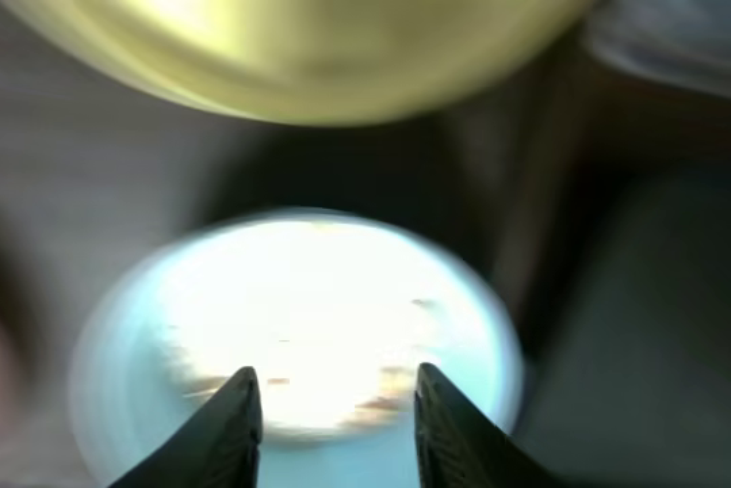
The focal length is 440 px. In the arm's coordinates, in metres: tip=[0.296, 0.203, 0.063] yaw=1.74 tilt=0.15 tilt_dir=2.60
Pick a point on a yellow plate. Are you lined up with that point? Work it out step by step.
Yellow plate: at (293, 61)
Where the gripper would land: (312, 285)
Error right in the picture ≈ -0.006 m
Error up in the picture ≈ 0.074 m
Picture right, in the arm's axes = (cos(yaw), sin(yaw)) = (cos(1.74), sin(1.74)) = (-0.168, 0.986)
Picture up, in the arm's axes = (-sin(yaw), cos(yaw)) = (-0.986, -0.168)
Move = error right · picture right + error up · picture up = -0.006 · (-0.168, 0.986) + 0.074 · (-0.986, -0.168) = (-0.072, -0.018) m
Target = tip + move = (0.296, 0.203) + (-0.072, -0.018) = (0.224, 0.185) m
Length of the move = √((-0.072)² + (-0.018)²) = 0.074 m
Lined up (within 0.02 m)? 0.074 ≥ 0.02, so no
